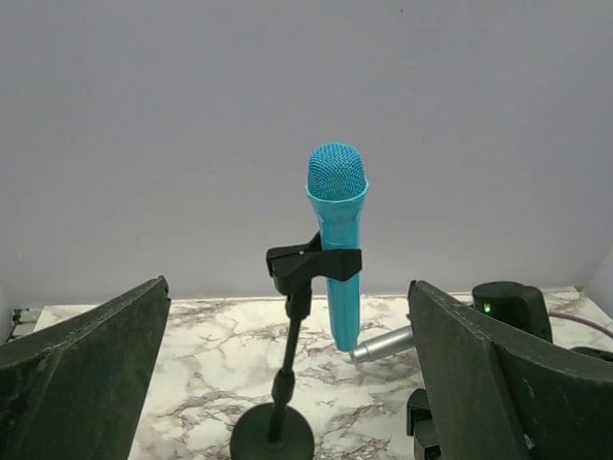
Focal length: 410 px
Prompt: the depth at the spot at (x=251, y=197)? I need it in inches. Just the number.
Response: 25.4

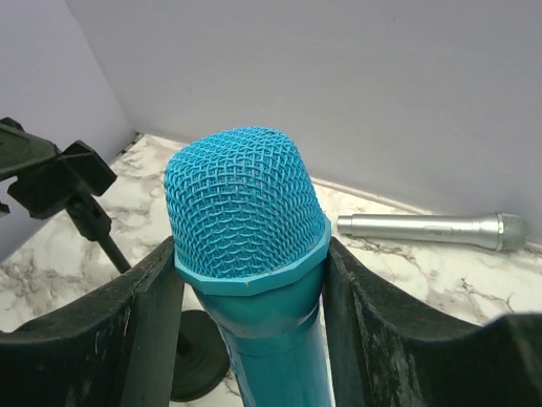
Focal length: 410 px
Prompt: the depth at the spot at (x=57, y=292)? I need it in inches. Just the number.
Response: 24.1

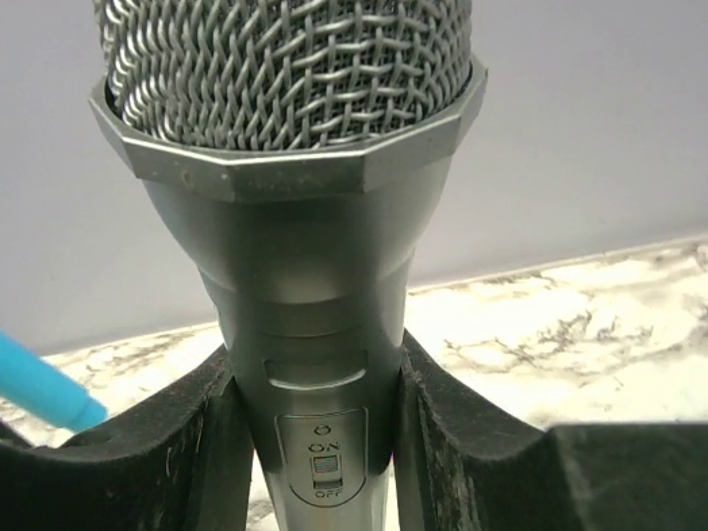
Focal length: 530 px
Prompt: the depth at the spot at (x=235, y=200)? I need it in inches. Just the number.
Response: 2.4

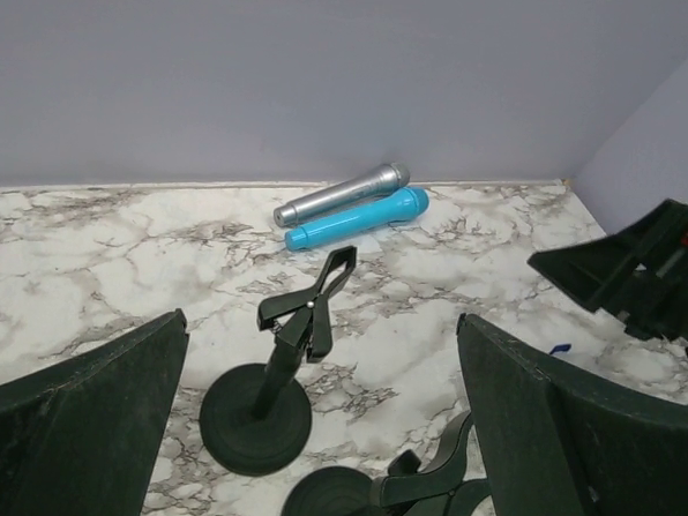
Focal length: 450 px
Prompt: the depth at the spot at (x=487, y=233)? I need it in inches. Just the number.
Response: 29.2

